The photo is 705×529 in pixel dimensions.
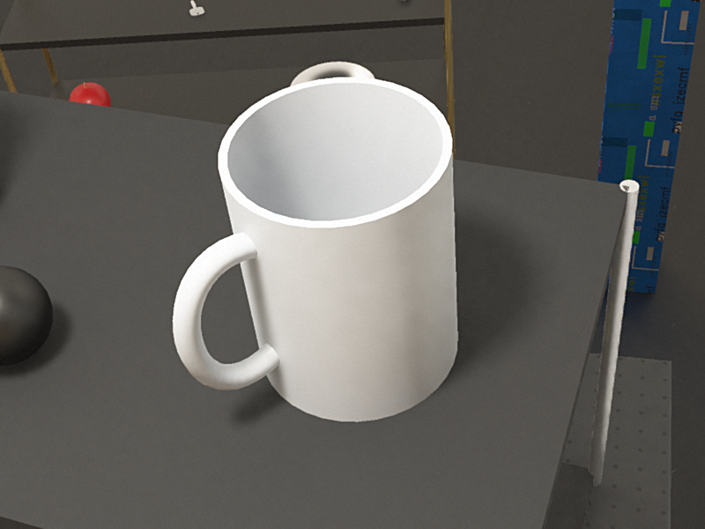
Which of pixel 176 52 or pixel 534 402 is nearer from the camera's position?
pixel 534 402

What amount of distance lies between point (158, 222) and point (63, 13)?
134.8cm

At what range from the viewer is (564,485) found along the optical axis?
2.257 ft

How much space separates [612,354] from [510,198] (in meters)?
0.133

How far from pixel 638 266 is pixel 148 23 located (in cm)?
96.7

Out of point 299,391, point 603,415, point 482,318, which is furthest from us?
point 603,415

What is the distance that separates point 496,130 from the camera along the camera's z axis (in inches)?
96.19

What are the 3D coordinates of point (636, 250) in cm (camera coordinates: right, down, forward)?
(51.2, -2.5, 199.1)

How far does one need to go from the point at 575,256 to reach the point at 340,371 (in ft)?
0.449

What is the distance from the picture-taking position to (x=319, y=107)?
0.432m

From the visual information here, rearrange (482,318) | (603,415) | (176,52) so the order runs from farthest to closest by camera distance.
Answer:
(176,52), (603,415), (482,318)

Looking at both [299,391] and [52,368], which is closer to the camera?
[299,391]

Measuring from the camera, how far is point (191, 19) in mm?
1730

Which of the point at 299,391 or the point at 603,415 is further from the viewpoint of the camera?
the point at 603,415

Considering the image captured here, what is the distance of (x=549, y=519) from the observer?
0.672 m

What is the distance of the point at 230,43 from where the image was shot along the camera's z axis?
2776 millimetres

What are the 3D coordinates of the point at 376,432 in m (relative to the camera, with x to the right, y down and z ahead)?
(0.010, 0.067, 0.439)

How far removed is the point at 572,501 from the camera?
68.0cm

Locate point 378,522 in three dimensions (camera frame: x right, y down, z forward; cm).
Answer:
(1.0, 9.6, 41.0)

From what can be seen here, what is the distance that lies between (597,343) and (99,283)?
1587 mm

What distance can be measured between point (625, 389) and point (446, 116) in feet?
3.689

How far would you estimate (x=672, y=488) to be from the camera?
5.801ft

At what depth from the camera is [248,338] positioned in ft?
1.574
